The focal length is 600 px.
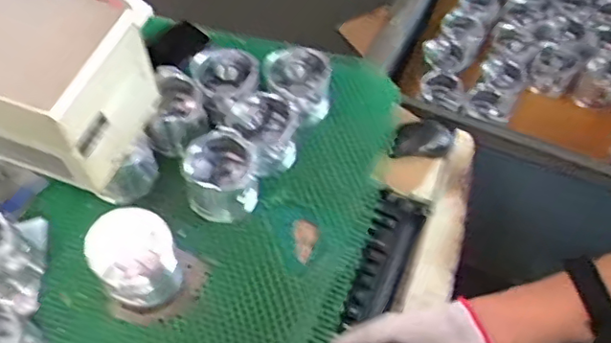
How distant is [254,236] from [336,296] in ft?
0.429

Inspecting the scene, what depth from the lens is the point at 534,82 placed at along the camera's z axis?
1.215m

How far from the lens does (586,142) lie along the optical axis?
1.221 metres

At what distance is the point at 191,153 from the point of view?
759mm

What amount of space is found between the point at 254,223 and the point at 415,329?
1.006 feet

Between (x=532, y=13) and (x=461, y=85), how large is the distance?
273mm

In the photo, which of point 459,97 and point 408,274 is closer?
point 408,274

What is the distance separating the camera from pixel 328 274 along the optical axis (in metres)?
0.766

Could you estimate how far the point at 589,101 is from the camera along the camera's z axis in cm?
121.6

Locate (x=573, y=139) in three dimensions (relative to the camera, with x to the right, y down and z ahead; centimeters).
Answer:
(54.8, -6.6, 122.3)

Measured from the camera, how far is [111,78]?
405 mm

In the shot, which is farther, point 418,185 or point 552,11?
point 552,11

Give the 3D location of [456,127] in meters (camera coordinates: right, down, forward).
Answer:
(0.244, -0.070, 0.966)

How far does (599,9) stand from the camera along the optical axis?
1.282 meters

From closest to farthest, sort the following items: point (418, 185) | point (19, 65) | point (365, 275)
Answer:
point (19, 65) → point (365, 275) → point (418, 185)

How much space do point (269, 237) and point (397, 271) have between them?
0.202m

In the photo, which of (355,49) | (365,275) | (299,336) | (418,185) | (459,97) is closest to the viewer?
(299,336)

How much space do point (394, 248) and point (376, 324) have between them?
322mm

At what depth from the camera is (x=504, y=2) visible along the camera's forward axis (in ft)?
4.336

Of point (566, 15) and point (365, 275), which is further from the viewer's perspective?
point (566, 15)

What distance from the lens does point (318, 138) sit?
0.881 meters

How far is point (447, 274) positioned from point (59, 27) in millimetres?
595

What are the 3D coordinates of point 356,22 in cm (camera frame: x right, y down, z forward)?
(18.1, -52.5, 210.7)
